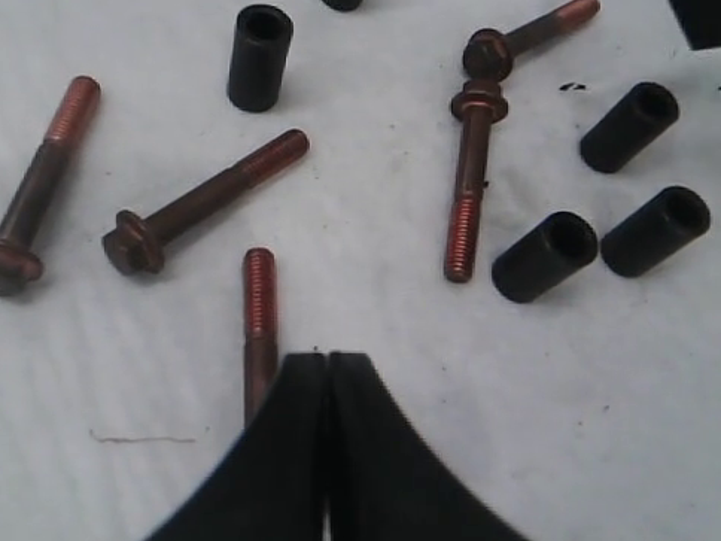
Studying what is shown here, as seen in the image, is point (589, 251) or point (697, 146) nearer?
point (589, 251)

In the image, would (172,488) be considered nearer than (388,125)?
Yes

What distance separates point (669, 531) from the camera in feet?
0.744

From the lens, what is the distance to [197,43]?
9.72 inches

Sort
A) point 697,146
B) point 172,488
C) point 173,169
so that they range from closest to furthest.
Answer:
point 172,488
point 173,169
point 697,146

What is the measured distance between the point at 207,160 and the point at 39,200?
0.053 m

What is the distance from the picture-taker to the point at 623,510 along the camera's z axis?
0.225m

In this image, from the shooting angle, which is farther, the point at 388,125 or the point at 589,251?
the point at 388,125

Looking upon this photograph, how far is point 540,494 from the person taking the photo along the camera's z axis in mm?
220

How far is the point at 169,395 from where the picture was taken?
0.202 meters

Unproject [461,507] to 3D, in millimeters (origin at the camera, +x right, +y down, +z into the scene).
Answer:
(10, 24, 77)

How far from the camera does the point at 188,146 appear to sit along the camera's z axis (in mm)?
231

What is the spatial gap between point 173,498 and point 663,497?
5.59 inches

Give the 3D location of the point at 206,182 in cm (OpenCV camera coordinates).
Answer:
(-4.6, -2.6, 21.7)

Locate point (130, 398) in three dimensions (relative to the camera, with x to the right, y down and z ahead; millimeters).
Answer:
(-62, 34, 198)

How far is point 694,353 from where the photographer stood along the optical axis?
25.3cm

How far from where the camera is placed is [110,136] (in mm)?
225

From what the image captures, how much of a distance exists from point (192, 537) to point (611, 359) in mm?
197

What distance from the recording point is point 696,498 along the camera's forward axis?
233mm

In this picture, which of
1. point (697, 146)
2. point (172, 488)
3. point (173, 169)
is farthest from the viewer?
point (697, 146)

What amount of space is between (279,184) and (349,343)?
0.184 ft

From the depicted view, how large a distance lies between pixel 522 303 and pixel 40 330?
145 millimetres

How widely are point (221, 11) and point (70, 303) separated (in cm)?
11.8
